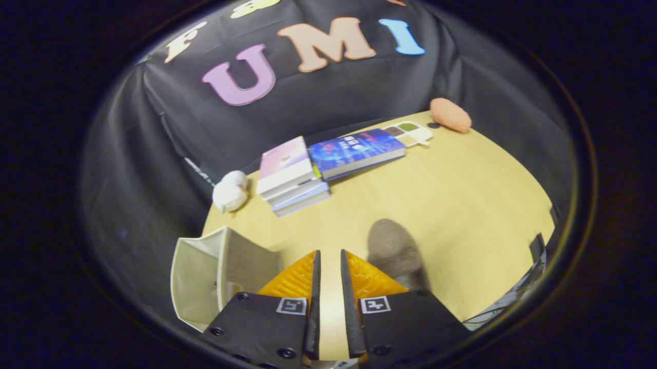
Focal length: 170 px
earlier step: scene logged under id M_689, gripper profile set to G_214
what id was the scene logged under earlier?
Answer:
M_689
Check whether the distance from the camera to the storage box at (205,277) exceeds 18 centimeters. Write 1 for yes and 0 for no.
Answer:
1
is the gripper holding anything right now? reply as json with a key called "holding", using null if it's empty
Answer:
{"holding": null}
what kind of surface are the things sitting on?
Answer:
a light wooden-looking tabletop
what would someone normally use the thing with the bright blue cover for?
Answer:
it looks like a book, so it's normally used for reading.
